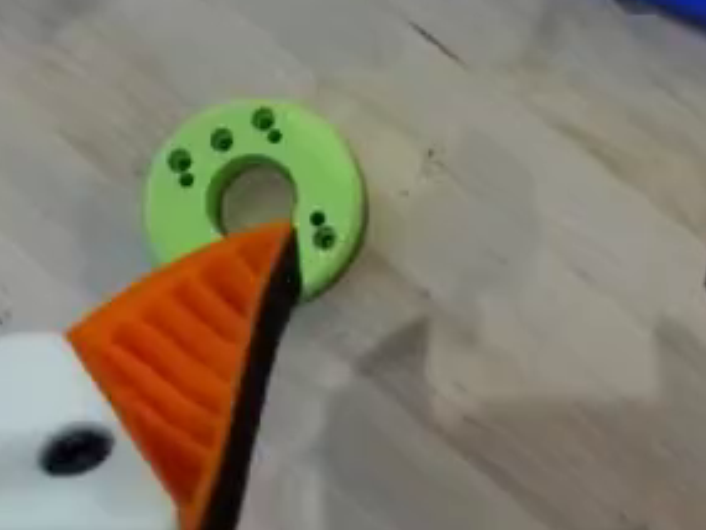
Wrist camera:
What's the distance to pixel (169, 53) from the camera position in mm? Digits only. Answer: 401
200 millimeters — is pixel (536, 204) closer than that to the camera? Answer: No.
Checking: how far is pixel (682, 16) from my camera right now in mm? Digits only. Answer: 381
Please report the distance between the lens and pixel (449, 63). Use mm. Digits only. Answer: 388
How far is pixel (395, 439) from me, looking through this camera in mm? Digits only. Answer: 368
please estimate depth for pixel (494, 206)
Use mm. Digits only. Answer: 376
